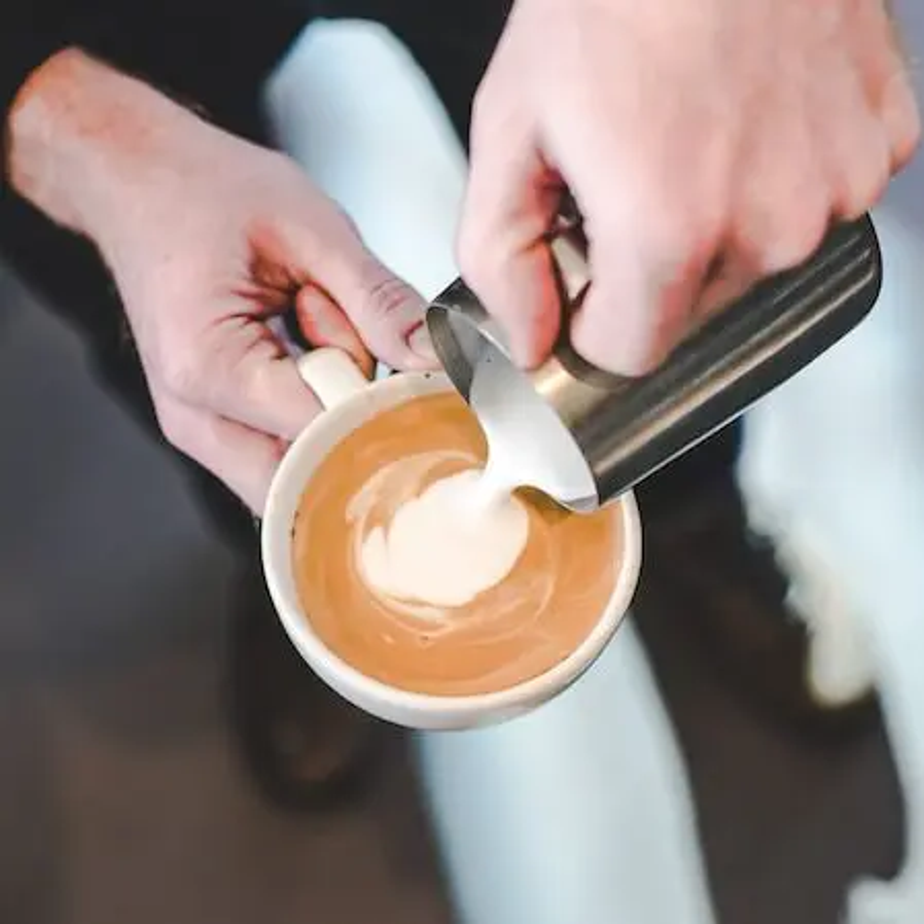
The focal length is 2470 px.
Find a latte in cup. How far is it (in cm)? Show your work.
Position in the image: (445, 558)
Opposite edges: (305, 492), (589, 632)
Apparent span = sqrt((589 - 305)**2 + (632 - 492)**2) = 317 px
True span ~ 8.3 cm
Depth = focal length * true span / apparent span = 2470 * 8.3 / 317 = 64.7 cm
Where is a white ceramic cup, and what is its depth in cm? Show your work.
Position in the image: (282, 587)
Opposite edges: (299, 361), (529, 706)
Apparent span = sqrt((529 - 299)**2 + (706 - 361)**2) = 415 px
True span ~ 10.7 cm
Depth = focal length * true span / apparent span = 2470 * 10.7 / 415 = 63.7 cm
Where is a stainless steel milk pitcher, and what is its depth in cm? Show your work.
Position in the image: (667, 402)
Opposite edges: (482, 422), (877, 295)
Apparent span = sqrt((877 - 482)**2 + (422 - 295)**2) = 415 px
True span ~ 9.8 cm
Depth = focal length * true span / apparent span = 2470 * 9.8 / 415 = 58.3 cm
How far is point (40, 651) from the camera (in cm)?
86.9
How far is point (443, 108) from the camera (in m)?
0.846
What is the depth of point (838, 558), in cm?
85.7
